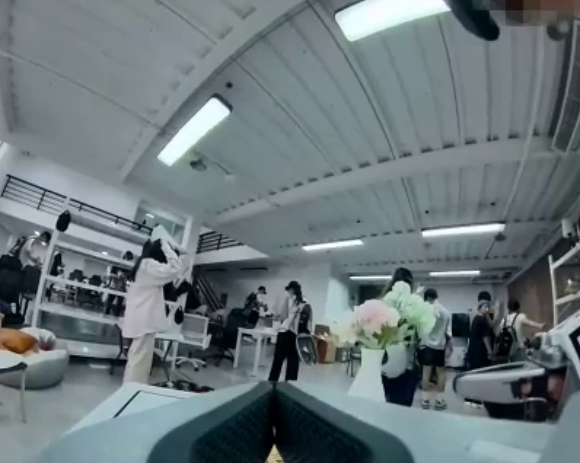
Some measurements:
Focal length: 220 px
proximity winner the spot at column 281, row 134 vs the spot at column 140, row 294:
The spot at column 140, row 294
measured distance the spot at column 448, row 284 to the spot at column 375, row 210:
11 ft
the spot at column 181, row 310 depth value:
9 ft
